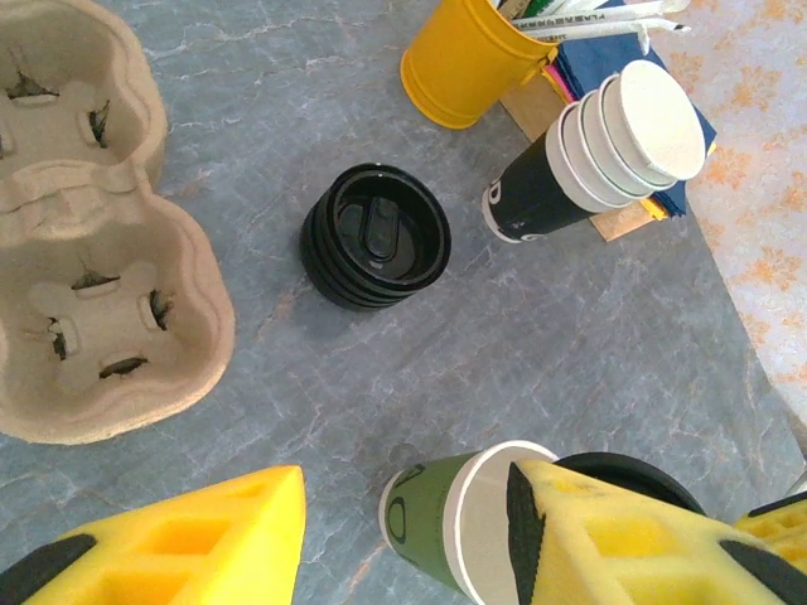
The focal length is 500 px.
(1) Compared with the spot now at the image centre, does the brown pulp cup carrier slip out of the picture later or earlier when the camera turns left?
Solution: later
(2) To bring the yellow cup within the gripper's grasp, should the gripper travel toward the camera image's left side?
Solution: no
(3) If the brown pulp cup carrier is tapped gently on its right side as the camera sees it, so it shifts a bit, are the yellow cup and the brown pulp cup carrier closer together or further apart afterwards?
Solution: further apart
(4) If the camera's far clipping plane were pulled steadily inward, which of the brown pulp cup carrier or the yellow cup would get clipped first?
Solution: the yellow cup
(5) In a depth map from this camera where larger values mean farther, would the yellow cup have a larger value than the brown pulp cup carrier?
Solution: yes
